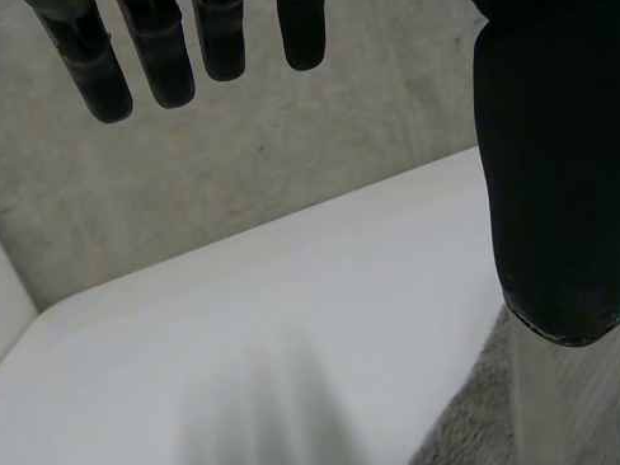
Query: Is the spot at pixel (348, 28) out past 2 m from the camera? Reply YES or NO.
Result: NO
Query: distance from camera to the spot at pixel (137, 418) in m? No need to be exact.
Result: 0.34 m
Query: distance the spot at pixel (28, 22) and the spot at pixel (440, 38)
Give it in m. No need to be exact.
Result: 0.52 m
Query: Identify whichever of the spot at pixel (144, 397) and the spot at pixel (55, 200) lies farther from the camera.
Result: the spot at pixel (55, 200)
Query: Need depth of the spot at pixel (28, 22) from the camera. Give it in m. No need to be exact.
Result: 0.59 m
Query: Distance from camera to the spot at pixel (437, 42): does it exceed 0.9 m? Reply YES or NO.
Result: NO
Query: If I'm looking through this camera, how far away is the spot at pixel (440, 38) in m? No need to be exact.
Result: 0.68 m
